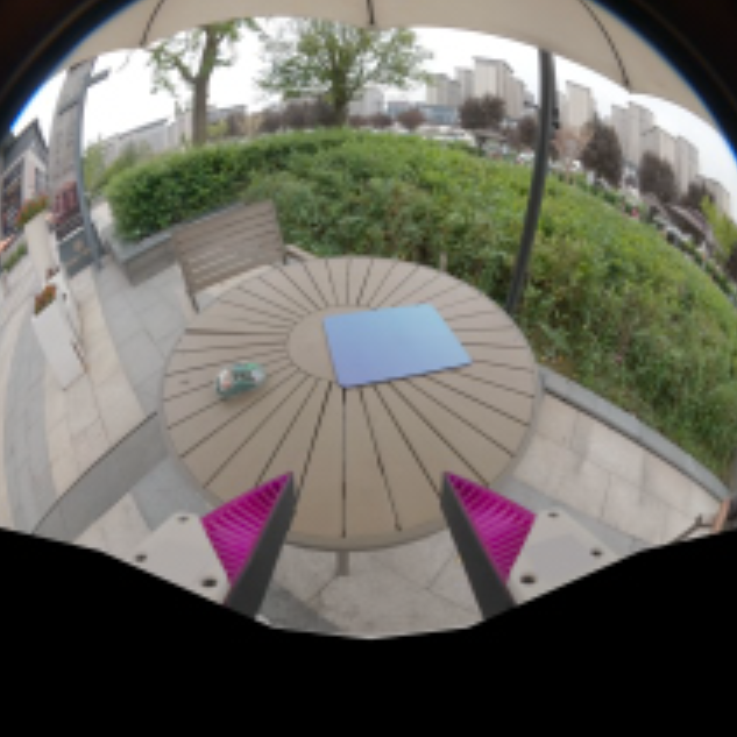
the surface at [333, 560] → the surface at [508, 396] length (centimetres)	86.6
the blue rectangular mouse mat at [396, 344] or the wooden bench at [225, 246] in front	blue rectangular mouse mat
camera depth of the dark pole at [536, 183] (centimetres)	75.6
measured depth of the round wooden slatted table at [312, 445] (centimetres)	45.0
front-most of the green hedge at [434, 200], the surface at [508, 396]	surface at [508, 396]
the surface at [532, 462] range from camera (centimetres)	123.6
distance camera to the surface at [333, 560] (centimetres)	94.6
